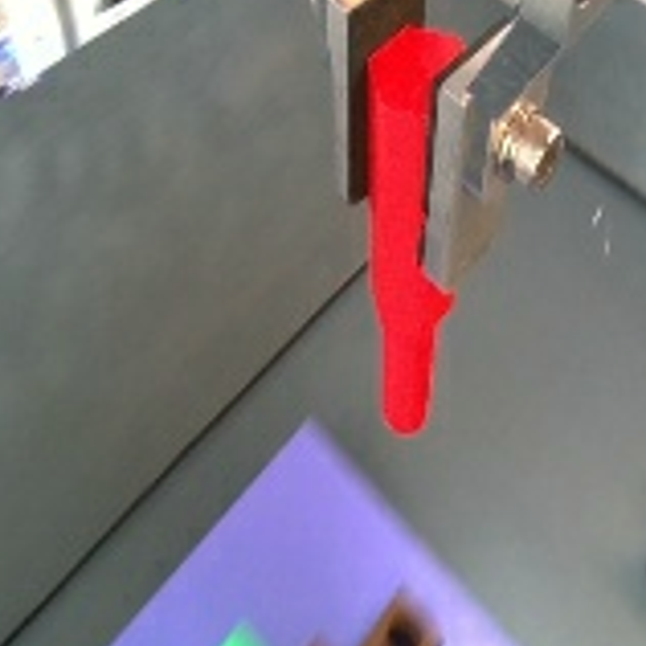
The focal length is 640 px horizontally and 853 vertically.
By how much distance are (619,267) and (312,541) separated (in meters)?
0.329

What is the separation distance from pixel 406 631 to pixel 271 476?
4.23 inches

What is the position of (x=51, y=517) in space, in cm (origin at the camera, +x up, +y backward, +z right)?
(-9.3, -41.8, -17.2)

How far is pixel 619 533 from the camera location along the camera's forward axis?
1.367 feet

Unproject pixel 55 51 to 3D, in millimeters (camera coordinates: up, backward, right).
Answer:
(168, -545, -220)

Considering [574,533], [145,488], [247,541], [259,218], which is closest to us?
[247,541]

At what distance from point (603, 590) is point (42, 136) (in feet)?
1.372

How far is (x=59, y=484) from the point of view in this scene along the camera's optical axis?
1.379ft

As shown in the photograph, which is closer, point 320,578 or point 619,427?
point 320,578

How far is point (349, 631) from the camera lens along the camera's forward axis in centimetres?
34.5

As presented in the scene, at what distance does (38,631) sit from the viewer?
0.412 meters

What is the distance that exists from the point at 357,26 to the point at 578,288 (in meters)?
0.438

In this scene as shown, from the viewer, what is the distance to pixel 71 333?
1.395 feet

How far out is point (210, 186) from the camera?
0.470m

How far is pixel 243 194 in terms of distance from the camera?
483mm

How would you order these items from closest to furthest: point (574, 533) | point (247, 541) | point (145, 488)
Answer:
point (247, 541) < point (574, 533) < point (145, 488)

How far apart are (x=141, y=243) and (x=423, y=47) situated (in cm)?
33.8

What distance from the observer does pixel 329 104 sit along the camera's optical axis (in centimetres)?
51.6

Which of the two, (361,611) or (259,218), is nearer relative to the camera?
(361,611)

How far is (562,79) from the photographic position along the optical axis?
1.963 ft

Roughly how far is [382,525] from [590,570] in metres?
0.149

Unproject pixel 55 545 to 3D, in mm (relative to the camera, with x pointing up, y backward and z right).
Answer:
(-107, -419, -170)

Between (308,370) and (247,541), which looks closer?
(247,541)
